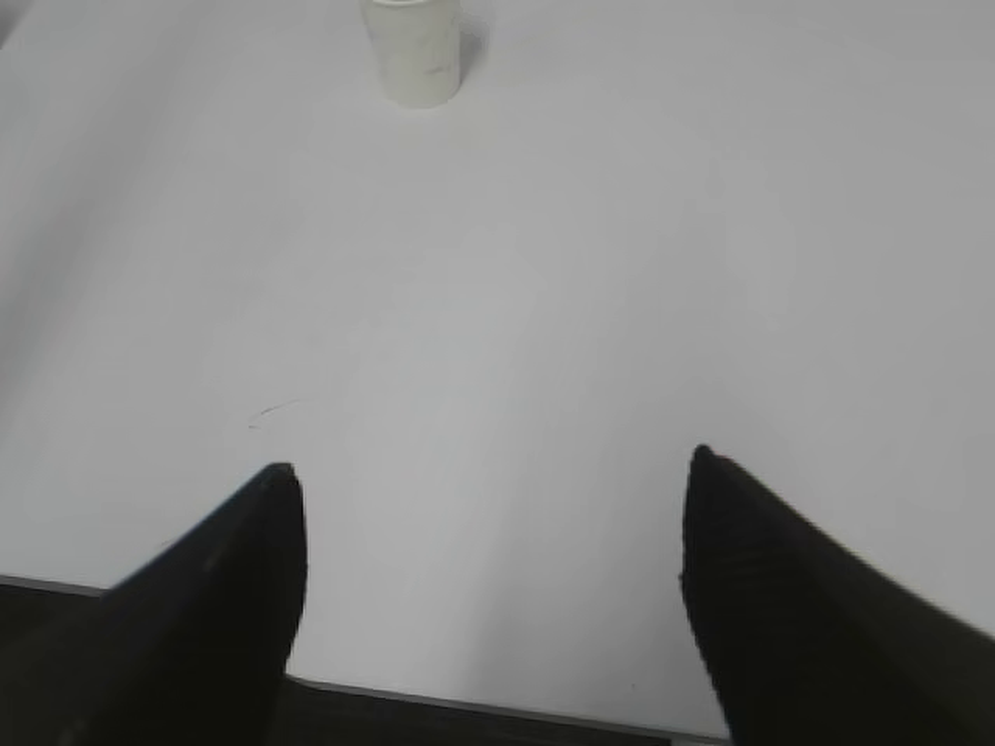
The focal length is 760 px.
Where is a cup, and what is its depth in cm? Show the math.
Position in the image: (412, 50)
Edges: (375, 54), (460, 54)
Size in pixels = 460 - 375 = 85 px
Actual size ≈ 5.8 cm
Distance from the camera = focal length · actual size / size in pixels = 760 · 5.8 / 85 = 51.9 cm
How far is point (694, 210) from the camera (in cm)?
45.9
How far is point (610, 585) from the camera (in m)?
0.333
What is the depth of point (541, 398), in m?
0.388
